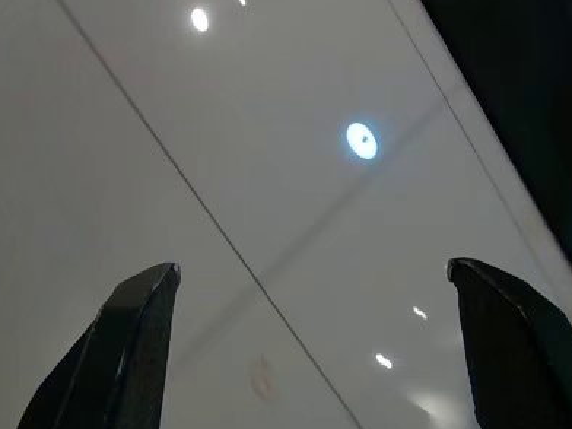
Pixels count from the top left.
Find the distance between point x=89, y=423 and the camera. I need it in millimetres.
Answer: About 73 mm.
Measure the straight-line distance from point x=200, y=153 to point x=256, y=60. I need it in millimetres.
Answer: I'd say 171 mm.
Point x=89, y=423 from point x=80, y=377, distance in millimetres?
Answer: About 8 mm.
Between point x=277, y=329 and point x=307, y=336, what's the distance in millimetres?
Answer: Just about 48 mm.
